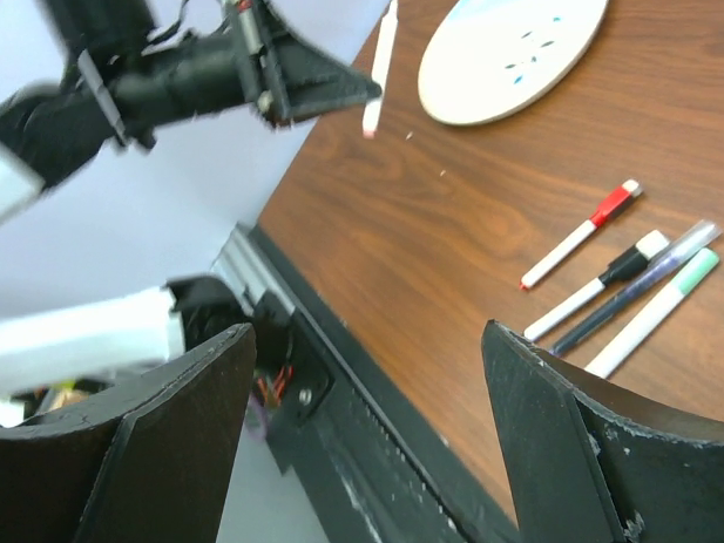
Input: what is distance of the spot at x=327, y=215 to the camera
I need it in centimetres. No need to be exact.
Output: 61 centimeters
Input: Can you measure the spot at x=596, y=473 to the spot at x=695, y=235 in centimetres? No need to be exact.
Output: 29 centimeters
Input: Not the pixel distance, the real one: how far is the spot at x=276, y=436 from the spot at x=503, y=314 in centimetres? No need to be exact.
Output: 30 centimeters
Input: What's the distance to the spot at x=695, y=235 from the camera position in centimetres? No need to be exact.
Output: 29 centimeters
